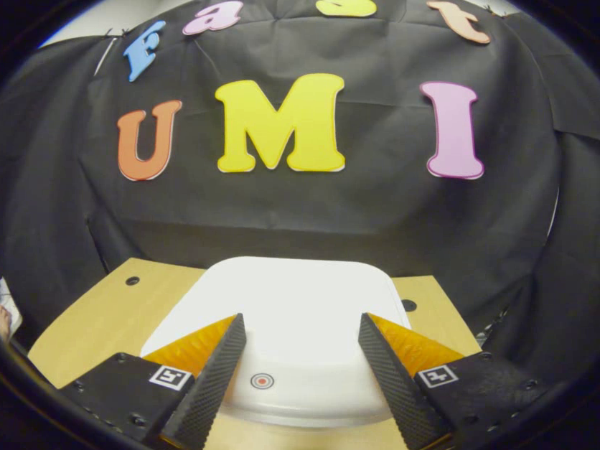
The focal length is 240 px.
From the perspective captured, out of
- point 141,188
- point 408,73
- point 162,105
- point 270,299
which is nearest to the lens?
point 270,299

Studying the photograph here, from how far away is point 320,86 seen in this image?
1.599ft

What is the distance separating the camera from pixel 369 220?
1.972ft

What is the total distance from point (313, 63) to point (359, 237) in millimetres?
573

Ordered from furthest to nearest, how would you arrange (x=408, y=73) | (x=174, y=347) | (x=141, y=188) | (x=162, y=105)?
(x=141, y=188)
(x=162, y=105)
(x=408, y=73)
(x=174, y=347)

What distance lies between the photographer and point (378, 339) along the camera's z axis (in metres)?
0.11

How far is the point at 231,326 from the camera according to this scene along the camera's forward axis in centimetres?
12.9

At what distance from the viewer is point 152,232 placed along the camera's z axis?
715 mm

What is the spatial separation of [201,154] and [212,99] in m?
0.20

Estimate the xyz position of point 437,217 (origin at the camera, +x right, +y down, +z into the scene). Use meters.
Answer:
(0.386, -0.023, 0.559)

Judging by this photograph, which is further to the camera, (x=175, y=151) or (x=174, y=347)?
(x=175, y=151)

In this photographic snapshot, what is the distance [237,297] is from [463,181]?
2.029ft

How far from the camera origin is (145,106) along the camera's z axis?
55.7 centimetres

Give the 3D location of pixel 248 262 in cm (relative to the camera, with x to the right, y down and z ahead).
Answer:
(-5.9, 4.9, 25.7)

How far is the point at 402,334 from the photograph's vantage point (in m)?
0.11

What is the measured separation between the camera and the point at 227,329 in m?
0.12

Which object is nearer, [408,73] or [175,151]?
[408,73]

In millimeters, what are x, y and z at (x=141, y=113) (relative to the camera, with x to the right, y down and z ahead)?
(-562, -447, 566)

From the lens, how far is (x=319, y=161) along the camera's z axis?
57.0 centimetres

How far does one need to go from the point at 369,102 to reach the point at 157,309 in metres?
0.86

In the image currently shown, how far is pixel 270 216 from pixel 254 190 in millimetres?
95

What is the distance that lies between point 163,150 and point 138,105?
0.27 m

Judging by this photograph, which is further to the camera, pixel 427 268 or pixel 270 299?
pixel 427 268
